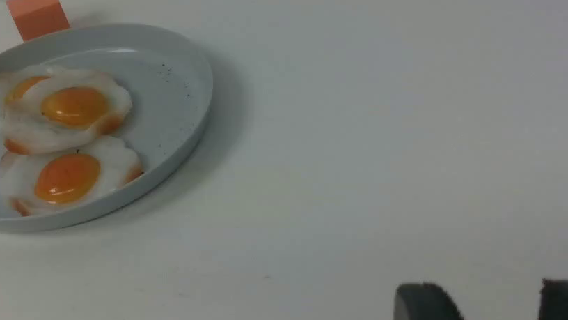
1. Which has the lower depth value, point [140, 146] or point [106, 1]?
point [140, 146]
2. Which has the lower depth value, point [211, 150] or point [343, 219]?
point [343, 219]
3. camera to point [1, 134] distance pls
roughly 15.3 inches
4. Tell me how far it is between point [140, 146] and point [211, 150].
roughly 1.7 inches
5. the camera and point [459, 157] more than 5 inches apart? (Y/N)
Y
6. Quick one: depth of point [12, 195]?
roughly 13.6 inches
